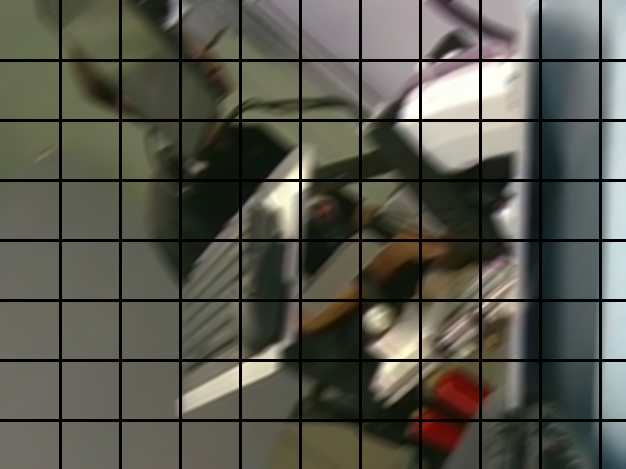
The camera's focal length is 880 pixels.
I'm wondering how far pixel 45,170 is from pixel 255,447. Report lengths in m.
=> 0.99
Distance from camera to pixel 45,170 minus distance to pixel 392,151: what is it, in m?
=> 2.17
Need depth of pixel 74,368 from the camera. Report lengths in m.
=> 2.40
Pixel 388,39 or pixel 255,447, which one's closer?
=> pixel 388,39
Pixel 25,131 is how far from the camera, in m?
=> 3.08
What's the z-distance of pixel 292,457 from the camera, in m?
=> 3.25
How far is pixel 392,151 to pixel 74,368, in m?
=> 1.97
